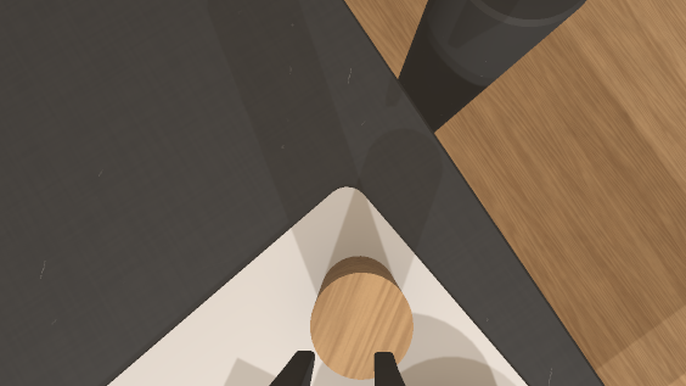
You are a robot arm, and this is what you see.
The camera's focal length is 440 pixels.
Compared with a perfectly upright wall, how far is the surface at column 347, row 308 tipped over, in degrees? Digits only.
90
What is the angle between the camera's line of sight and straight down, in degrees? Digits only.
2
